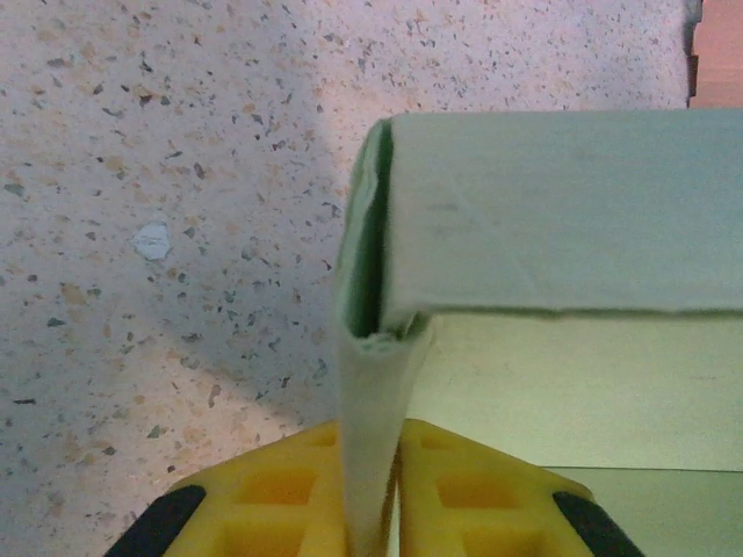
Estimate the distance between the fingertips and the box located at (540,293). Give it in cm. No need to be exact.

6 cm.

